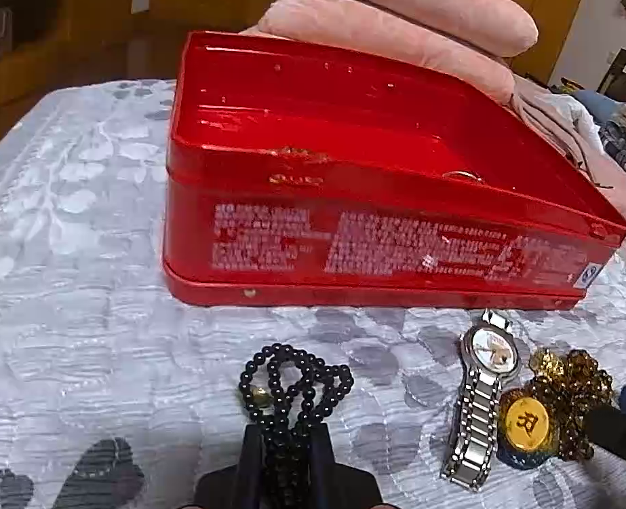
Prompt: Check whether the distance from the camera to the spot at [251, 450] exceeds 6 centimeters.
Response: yes

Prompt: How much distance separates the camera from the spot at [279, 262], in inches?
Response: That's 6.1 inches.

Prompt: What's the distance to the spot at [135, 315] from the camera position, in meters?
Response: Depth: 0.149 meters.

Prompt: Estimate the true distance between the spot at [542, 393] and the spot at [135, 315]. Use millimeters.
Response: That's roughly 175 millimeters.

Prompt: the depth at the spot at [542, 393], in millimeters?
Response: Somewhere near 158 millimeters.

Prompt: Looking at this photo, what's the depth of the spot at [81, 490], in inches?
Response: Its depth is about 3.7 inches.

